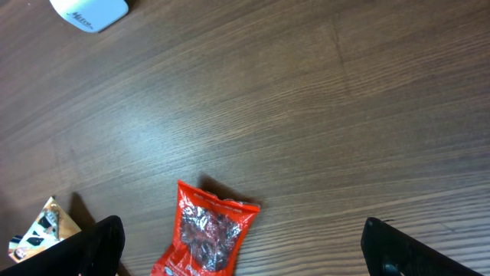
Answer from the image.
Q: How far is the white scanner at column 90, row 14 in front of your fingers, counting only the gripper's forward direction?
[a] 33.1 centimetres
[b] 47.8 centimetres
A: [a] 33.1 centimetres
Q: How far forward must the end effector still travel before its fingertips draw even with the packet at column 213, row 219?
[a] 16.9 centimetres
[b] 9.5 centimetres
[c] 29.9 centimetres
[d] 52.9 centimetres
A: [a] 16.9 centimetres
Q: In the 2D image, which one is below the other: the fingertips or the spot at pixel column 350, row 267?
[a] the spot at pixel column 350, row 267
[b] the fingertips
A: [a] the spot at pixel column 350, row 267
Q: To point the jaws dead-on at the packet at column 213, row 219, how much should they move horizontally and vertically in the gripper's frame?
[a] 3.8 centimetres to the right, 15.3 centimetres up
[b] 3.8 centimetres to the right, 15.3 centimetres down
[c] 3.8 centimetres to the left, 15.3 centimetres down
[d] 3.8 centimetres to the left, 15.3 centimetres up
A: [c] 3.8 centimetres to the left, 15.3 centimetres down
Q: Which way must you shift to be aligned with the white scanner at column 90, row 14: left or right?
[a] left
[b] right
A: [a] left
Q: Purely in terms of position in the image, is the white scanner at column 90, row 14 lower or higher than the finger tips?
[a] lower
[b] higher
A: [b] higher
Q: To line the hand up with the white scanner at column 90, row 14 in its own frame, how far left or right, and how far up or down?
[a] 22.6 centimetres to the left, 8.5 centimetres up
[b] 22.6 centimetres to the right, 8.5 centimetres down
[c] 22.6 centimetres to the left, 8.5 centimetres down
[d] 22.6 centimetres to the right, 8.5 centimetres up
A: [a] 22.6 centimetres to the left, 8.5 centimetres up
